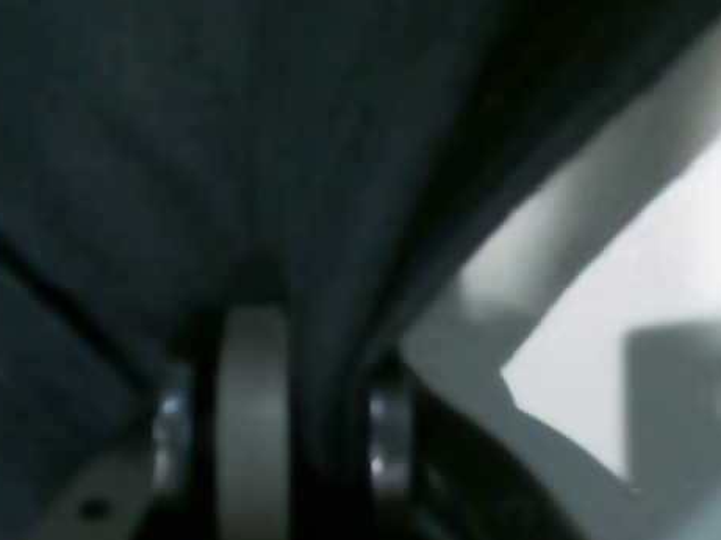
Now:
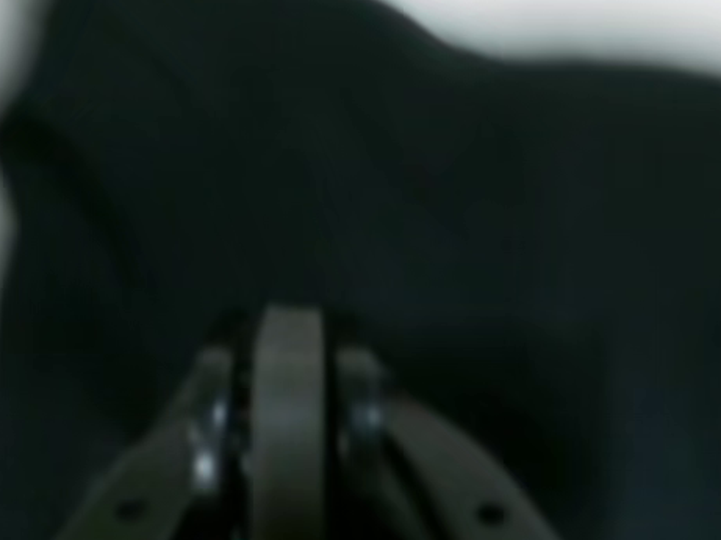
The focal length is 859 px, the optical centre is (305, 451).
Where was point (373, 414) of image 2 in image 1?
on the gripper
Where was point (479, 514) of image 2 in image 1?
on the gripper
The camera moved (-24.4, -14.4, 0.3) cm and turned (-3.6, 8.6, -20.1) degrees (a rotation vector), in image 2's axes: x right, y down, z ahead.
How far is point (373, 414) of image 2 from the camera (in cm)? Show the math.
Same point in image 1: it moves with the camera, so can't triangulate
Depth by eye ≈ 9.7 cm
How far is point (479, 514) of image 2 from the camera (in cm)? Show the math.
Same point in image 1: it moves with the camera, so can't triangulate
Depth by eye ≈ 8.3 cm
